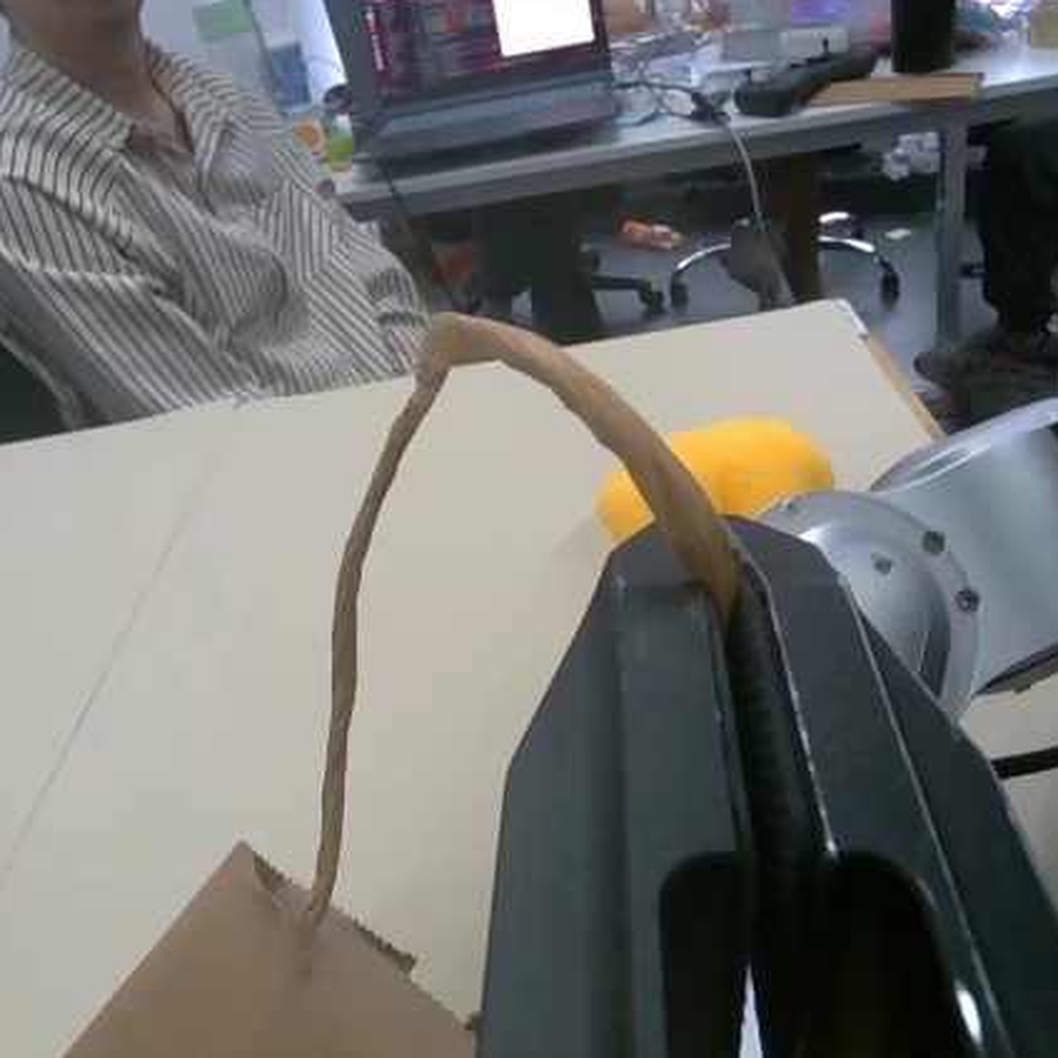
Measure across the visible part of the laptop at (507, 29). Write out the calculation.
Real size ≈ 36.8 cm
Opposite edges: (344, 64), (603, 10)
Size in pixels = √((603 − 344)² + (64 − 10)²) = 265 px
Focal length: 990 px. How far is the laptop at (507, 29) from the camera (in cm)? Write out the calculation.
Distance = focal length × real size / size in pixels = 990 × 36.8 / 265 = 137.5 cm
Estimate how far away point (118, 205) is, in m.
0.884
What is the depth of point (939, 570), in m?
0.212
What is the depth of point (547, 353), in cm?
8.5
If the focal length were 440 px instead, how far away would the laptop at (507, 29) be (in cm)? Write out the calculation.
Distance = focal length × real size / size in pixels = 440 × 36.8 / 265 = 61.1 cm
